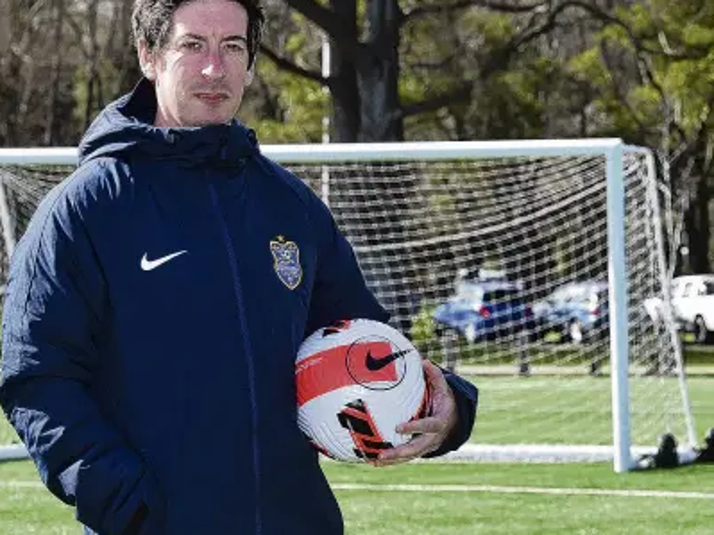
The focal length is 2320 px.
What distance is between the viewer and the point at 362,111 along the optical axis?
4138 cm

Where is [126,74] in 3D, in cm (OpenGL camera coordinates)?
(-625, 523, -6275)

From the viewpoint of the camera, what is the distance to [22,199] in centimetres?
2127

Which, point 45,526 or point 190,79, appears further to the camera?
point 45,526

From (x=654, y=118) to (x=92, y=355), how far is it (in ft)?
162

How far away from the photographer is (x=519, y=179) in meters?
25.0

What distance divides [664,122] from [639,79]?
4.16m

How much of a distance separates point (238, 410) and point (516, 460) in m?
14.4

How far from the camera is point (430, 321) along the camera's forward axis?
25.8 meters

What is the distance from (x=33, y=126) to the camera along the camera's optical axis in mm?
67339

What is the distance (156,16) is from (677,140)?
162 ft

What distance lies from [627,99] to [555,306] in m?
29.8

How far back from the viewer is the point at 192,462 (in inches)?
182

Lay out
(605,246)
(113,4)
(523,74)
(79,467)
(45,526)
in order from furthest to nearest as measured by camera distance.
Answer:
1. (113,4)
2. (523,74)
3. (605,246)
4. (45,526)
5. (79,467)

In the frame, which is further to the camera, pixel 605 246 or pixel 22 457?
pixel 605 246

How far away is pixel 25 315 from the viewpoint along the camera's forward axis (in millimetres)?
4635

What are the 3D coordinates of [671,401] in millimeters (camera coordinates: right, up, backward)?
(3340, -1423, -24664)

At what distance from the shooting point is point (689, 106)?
167 feet

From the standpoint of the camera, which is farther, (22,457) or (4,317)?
(22,457)

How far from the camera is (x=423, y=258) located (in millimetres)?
26084

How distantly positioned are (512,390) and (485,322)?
1715mm

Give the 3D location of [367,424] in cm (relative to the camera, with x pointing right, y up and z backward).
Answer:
(2, -34, -497)

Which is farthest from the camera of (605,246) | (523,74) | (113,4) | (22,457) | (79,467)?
(113,4)
